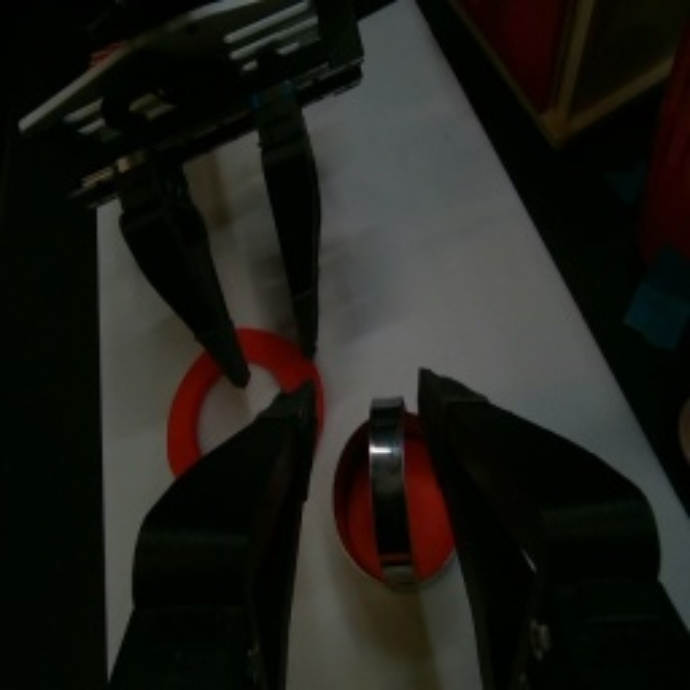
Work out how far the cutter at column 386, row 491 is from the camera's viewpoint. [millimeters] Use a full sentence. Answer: The distance from the camera to the cutter at column 386, row 491 comes out to 126 mm.
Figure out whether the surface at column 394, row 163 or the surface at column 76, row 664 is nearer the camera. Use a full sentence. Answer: Comparing the surface at column 76, row 664 with the surface at column 394, row 163, the nearer to the camera is the surface at column 76, row 664.
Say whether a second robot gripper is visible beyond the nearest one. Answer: Yes, at the upper left.
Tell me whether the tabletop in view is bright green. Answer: No, the tabletop is white or pale grey.
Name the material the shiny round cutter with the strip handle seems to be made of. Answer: Shiny metal
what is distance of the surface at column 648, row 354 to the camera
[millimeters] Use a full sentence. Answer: Measured from the camera, the surface at column 648, row 354 is 182 mm away.
